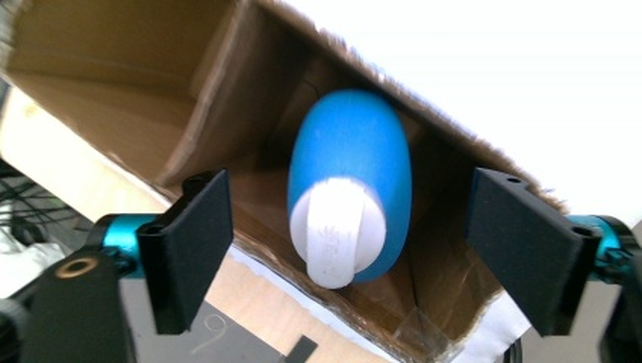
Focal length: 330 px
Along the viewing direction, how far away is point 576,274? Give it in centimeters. 6.7 cm.
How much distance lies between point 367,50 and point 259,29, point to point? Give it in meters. 0.148 m.
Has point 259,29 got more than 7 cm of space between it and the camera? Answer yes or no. Yes.
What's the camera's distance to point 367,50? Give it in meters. 0.274 m.
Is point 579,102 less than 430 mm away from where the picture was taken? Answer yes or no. Yes.
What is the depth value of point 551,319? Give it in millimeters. 72 mm.
